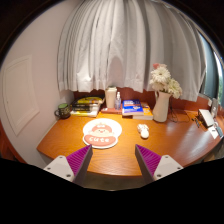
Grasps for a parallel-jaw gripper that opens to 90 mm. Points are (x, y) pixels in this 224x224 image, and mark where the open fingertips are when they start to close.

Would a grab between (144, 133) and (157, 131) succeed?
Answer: No

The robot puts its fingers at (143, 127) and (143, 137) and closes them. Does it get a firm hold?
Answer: No

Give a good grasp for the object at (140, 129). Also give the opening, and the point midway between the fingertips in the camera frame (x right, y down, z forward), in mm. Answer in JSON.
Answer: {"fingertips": [[137, 133], [149, 131]], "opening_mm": 75, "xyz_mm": [181, 120, 469]}

